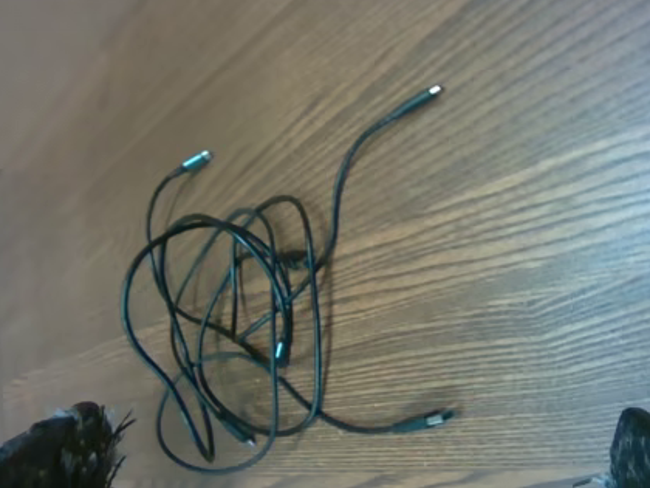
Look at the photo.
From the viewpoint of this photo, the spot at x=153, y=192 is 57 centimeters away.
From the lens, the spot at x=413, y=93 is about 33 centimeters away.
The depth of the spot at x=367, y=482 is 35 centimeters.
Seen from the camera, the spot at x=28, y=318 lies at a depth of 84 centimeters.
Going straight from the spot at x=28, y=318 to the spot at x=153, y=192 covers 43 centimeters.
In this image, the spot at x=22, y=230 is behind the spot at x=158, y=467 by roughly 32 centimeters.
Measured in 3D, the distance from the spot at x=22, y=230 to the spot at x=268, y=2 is 64 centimeters.
